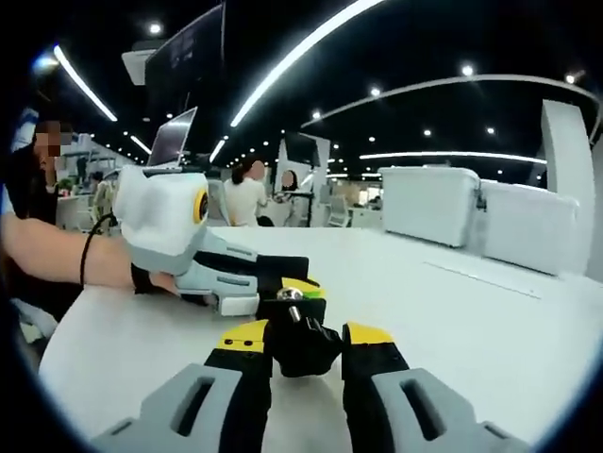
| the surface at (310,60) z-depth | 2.17 m |
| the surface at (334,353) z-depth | 0.08 m |
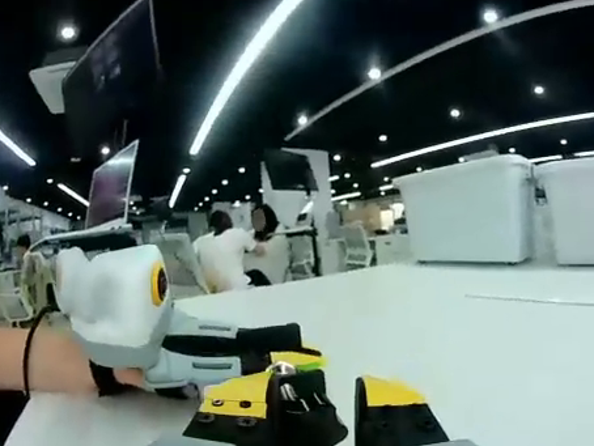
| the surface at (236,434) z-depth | 0.06 m |
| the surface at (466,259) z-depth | 0.66 m |
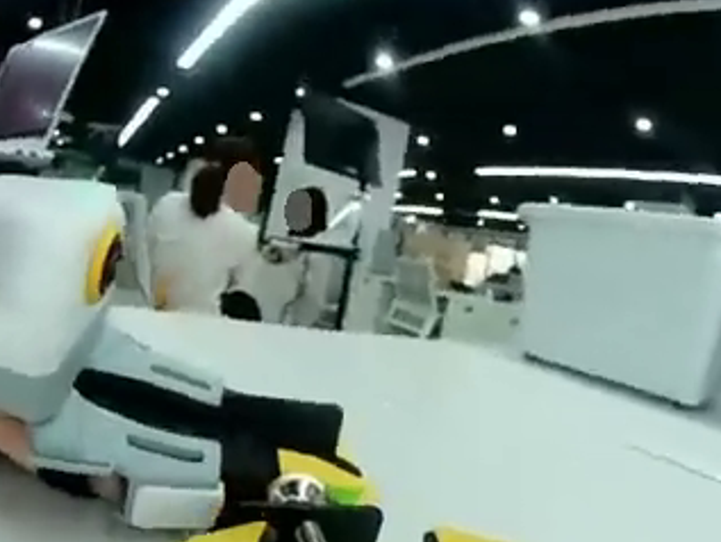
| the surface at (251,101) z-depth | 5.01 m |
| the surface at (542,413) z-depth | 0.44 m |
